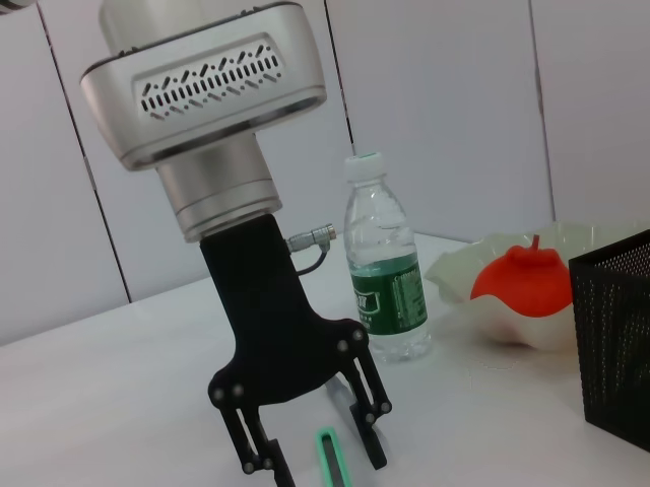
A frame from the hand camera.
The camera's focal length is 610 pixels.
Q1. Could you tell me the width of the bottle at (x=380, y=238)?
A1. 5.7 centimetres

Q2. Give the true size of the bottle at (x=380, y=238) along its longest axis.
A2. 17.6 centimetres

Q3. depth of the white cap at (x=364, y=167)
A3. 49.3 centimetres

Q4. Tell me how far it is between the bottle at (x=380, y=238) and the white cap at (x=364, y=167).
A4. 5.9 centimetres

